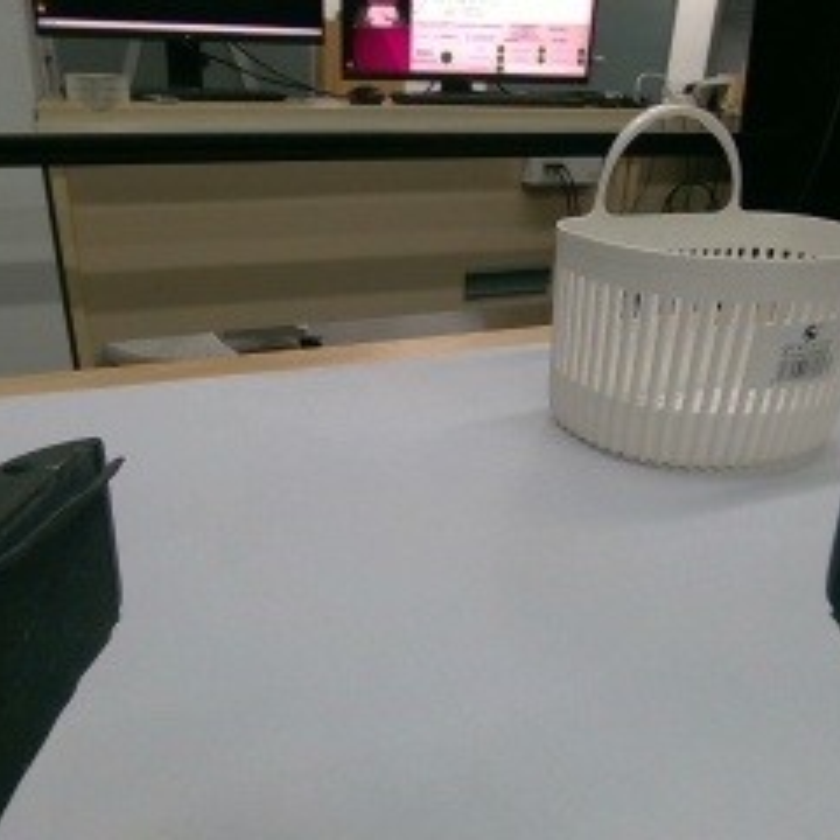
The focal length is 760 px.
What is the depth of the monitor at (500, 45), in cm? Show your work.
Real size: about 61.1 cm
Edges: (341, 45), (593, 45)
Apparent size = 593 - 341 = 252 px
Distance from the camera = focal length * real size / apparent size = 760 * 61.1 / 252 = 184.3 cm
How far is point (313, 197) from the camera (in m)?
1.448
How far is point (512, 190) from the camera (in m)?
1.577
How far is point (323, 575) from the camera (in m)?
0.272
